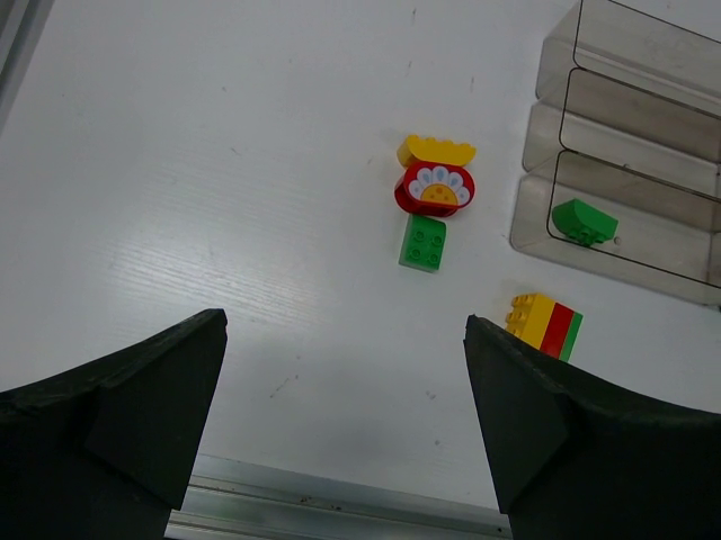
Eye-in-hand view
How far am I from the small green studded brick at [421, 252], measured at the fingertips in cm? 24cm
